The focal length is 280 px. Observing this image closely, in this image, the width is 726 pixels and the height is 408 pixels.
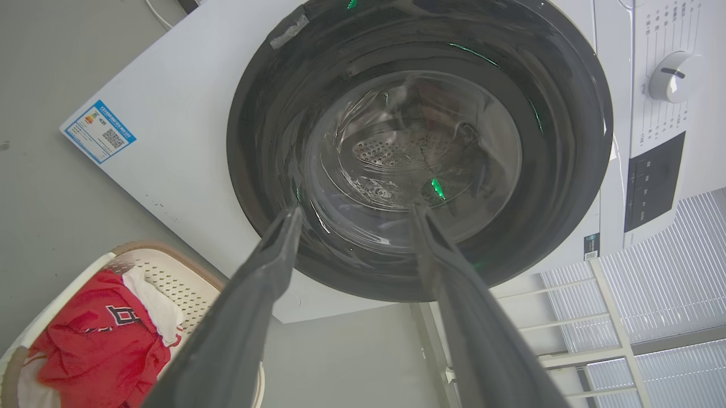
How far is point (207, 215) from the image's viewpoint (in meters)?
0.493

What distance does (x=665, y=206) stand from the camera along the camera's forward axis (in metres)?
0.438

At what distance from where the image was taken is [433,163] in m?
0.437

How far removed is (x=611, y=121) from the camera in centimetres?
30.4

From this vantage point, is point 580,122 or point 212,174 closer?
point 580,122

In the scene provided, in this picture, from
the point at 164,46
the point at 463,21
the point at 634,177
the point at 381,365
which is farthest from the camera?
the point at 381,365

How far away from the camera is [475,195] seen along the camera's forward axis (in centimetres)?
43.8

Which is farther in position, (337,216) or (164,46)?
(337,216)

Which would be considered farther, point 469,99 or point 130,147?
point 130,147

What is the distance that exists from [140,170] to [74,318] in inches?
9.11

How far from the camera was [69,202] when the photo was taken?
416mm

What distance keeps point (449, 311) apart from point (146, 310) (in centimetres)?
48.7

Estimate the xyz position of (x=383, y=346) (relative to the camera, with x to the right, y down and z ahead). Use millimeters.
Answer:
(99, 667, 1212)

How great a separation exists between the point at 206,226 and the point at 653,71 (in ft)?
2.289

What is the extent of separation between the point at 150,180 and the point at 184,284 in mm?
182

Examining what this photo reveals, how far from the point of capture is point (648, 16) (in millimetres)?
272

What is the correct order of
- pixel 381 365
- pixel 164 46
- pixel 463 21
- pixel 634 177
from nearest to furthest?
pixel 463 21, pixel 164 46, pixel 634 177, pixel 381 365

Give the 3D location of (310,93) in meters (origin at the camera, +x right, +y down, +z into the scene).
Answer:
(-0.060, -0.121, 0.327)

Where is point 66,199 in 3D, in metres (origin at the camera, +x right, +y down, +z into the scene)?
(-0.464, 0.006, 0.414)

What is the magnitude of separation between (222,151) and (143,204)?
229 mm

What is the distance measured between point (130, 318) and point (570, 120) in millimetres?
618

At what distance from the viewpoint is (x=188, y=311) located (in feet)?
1.578

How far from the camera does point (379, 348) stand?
3.851 ft
